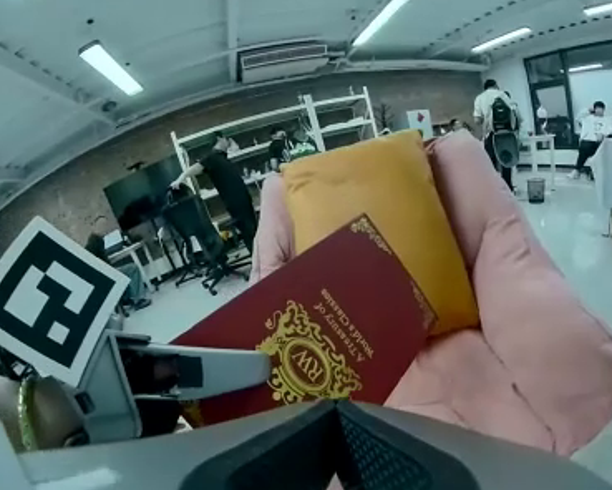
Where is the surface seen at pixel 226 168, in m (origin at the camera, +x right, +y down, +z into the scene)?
(-0.834, -0.798, 2.603)

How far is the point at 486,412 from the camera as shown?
0.894ft

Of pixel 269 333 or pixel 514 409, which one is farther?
pixel 514 409

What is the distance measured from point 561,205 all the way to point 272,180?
3166 millimetres

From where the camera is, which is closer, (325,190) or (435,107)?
(325,190)

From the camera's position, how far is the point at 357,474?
7.2 cm

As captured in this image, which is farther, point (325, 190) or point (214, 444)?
point (325, 190)

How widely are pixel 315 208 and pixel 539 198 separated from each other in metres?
3.162

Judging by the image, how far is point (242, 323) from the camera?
0.181 meters

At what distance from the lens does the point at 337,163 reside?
23.36 inches

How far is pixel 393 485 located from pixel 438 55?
610.3cm

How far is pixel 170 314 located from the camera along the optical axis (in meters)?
2.453

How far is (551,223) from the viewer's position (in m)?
1.693

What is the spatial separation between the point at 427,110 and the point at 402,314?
16.499 ft

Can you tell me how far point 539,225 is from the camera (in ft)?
5.741

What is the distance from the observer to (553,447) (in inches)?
6.72

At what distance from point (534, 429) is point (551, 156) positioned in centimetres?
395.6

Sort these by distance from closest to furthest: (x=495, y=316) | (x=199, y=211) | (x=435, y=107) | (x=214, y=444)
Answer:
(x=214, y=444), (x=495, y=316), (x=199, y=211), (x=435, y=107)

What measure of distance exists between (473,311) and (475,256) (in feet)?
0.409

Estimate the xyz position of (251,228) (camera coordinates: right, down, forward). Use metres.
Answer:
(-0.588, -0.181, 2.721)

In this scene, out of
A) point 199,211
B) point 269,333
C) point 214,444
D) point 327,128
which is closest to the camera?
point 214,444

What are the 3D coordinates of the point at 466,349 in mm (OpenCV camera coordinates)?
(317, 204, 405)

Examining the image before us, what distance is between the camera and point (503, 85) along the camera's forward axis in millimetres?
4014
